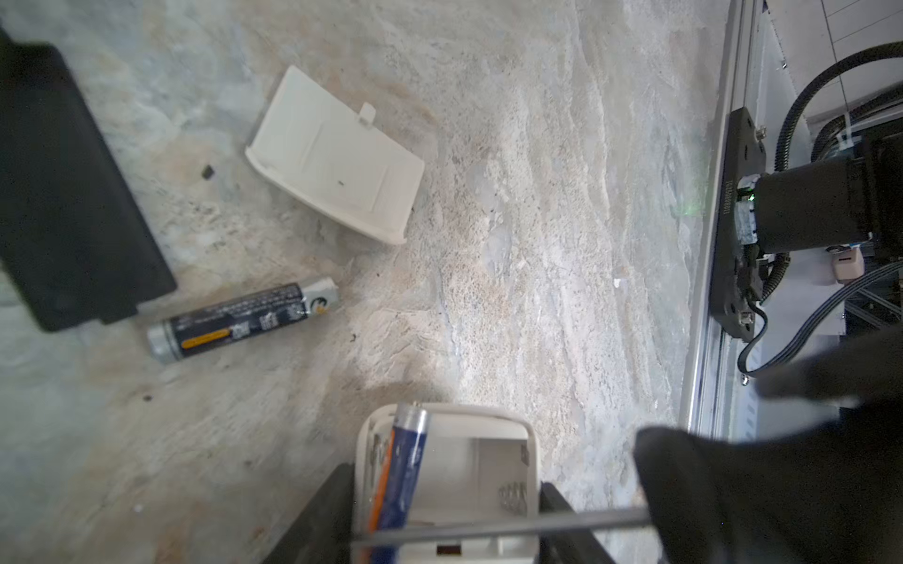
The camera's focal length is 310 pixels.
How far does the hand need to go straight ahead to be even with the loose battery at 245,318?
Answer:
Roughly 0.8 cm
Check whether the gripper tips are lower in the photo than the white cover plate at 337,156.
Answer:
Yes
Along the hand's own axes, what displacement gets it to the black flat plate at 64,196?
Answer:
7.9 cm left / 7.6 cm up / 1.0 cm forward
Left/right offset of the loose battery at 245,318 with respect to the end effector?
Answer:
4.7 cm left
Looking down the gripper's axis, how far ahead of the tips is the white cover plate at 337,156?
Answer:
Roughly 4.8 cm
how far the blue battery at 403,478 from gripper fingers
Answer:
Roughly 2.3 cm
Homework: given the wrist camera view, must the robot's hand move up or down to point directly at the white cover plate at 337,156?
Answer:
Up
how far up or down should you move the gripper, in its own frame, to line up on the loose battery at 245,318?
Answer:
4.9 cm up
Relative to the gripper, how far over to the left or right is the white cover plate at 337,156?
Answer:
3.0 cm left
